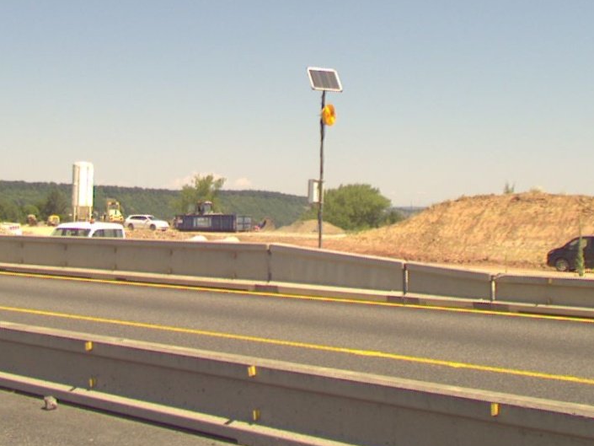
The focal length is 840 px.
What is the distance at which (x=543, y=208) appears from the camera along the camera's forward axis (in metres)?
58.5

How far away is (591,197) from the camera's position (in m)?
57.7

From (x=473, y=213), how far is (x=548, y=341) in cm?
5274

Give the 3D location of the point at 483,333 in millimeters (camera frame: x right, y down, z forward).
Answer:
(2019, 1175, 9588)

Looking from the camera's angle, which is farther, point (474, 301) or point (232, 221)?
point (232, 221)

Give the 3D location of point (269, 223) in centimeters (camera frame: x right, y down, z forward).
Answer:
(-259, 9, 7459)

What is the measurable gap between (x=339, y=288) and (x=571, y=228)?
45.7 m

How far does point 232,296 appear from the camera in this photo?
1341 cm

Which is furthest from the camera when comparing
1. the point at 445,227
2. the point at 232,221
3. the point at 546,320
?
the point at 232,221

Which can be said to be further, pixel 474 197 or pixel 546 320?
pixel 474 197

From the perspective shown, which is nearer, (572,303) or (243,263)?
(572,303)

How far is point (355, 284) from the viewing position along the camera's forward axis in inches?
507

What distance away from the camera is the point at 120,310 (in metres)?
11.5

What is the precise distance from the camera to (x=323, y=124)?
14.2 meters

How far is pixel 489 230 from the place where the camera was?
58538mm

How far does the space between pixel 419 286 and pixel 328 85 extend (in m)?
3.80

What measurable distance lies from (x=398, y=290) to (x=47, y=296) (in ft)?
18.5

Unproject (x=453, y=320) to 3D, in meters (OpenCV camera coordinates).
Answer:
(1.89, 1.16, 10.64)

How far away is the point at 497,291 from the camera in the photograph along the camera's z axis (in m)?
11.7

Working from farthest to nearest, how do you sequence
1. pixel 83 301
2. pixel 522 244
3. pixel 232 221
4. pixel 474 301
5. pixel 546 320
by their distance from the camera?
pixel 232 221
pixel 522 244
pixel 83 301
pixel 474 301
pixel 546 320

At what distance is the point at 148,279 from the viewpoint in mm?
15294

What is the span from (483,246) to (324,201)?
44356 mm

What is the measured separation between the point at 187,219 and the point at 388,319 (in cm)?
6480
